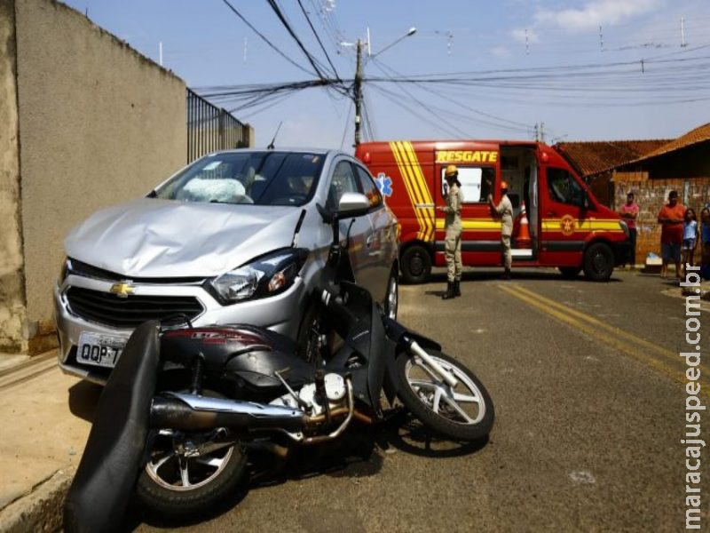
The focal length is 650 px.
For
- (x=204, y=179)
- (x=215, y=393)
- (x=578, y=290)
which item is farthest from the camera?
(x=578, y=290)

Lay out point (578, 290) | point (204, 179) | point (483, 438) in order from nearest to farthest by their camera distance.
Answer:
point (483, 438)
point (204, 179)
point (578, 290)

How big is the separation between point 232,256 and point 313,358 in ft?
2.71

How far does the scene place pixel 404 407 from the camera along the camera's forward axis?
3.63m

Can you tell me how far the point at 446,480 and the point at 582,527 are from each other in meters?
0.71

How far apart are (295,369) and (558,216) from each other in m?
10.7

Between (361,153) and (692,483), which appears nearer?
(692,483)

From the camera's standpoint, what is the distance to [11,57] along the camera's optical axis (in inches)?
200

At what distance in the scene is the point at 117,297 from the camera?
11.0 feet

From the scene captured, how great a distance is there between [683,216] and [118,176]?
11.1 meters

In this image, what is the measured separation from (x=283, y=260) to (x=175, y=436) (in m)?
1.08

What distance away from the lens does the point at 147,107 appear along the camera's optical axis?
25.6 feet

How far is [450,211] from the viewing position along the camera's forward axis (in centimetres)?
977

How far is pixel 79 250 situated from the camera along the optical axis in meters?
3.67

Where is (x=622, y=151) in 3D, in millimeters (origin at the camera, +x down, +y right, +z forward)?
(-6765, 15750, 38156)

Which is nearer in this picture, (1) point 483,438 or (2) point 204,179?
(1) point 483,438

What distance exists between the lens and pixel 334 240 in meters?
4.26

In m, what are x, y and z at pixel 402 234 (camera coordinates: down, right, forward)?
(-0.60, 0.90, 12.35)

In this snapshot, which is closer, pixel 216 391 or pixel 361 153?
pixel 216 391

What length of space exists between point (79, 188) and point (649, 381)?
5.24 m

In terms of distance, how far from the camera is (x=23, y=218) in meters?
5.24

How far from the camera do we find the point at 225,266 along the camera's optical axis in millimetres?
3299

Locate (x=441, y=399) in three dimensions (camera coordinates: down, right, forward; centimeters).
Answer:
(77, 50, 375)
